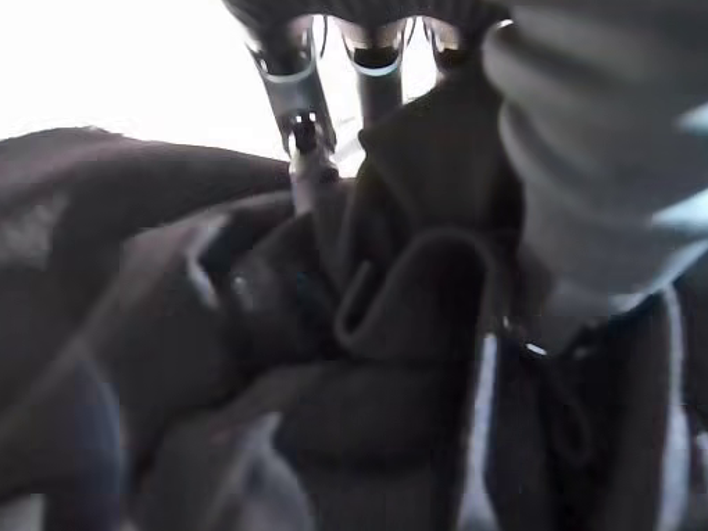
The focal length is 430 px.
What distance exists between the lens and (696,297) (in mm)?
88

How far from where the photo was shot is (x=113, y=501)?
110mm

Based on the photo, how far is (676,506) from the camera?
0.06 metres

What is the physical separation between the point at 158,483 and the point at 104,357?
3.6cm

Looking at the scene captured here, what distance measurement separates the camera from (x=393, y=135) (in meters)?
0.09

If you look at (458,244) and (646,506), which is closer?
(646,506)

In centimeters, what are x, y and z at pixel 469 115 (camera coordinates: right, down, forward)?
(2.4, -3.1, 9.0)

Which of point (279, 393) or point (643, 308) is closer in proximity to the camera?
point (643, 308)

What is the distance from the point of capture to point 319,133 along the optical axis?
0.337ft

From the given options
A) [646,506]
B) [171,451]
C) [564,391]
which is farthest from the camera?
[171,451]

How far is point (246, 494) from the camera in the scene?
0.10 m

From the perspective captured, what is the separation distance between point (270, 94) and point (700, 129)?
0.262 feet

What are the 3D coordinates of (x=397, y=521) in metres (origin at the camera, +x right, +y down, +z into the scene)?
(0.008, 0.048, 0.081)

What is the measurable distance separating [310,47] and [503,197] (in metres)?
0.05

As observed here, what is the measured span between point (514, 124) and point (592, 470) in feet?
0.19

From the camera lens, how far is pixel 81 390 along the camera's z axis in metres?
0.12

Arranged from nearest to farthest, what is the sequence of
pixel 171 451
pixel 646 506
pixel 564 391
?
pixel 646 506, pixel 564 391, pixel 171 451

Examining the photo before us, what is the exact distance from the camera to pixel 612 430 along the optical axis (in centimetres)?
6.9

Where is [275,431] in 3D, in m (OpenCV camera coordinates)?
(-0.018, 0.039, 0.103)

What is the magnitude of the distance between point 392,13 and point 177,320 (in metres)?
0.09

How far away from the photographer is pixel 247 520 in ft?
0.29

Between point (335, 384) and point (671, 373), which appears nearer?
point (671, 373)
